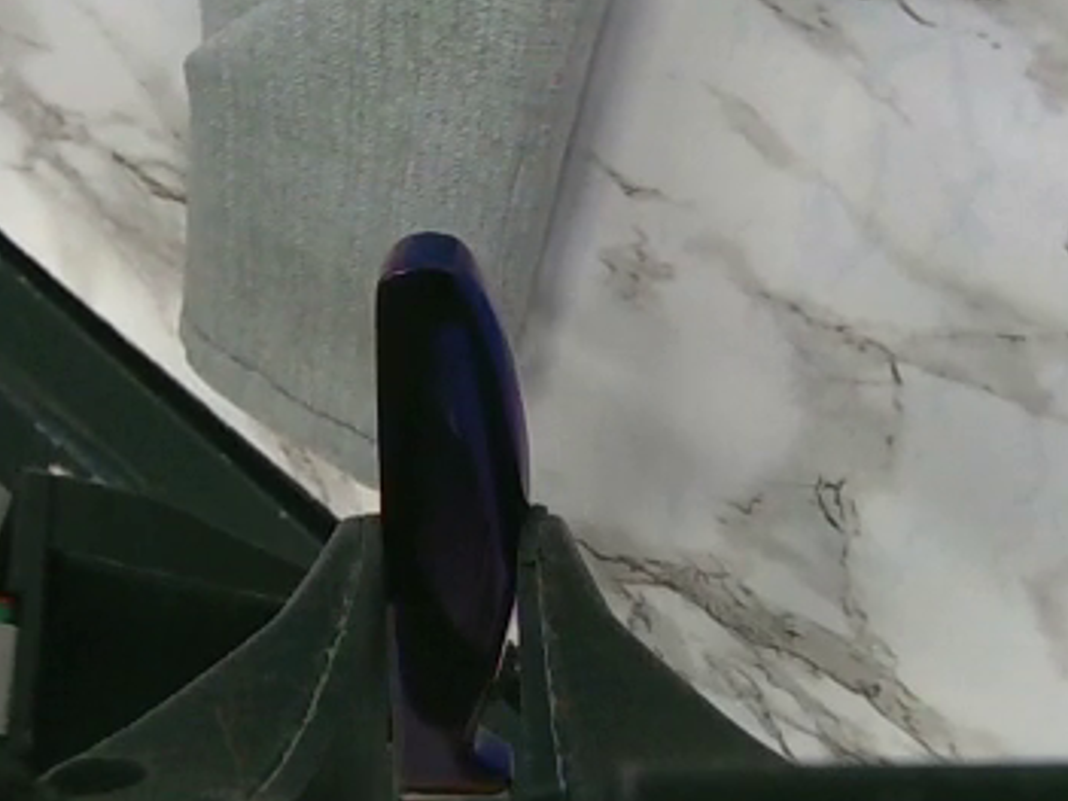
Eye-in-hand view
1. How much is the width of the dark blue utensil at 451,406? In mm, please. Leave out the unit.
17
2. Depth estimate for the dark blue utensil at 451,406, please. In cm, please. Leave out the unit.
13.3
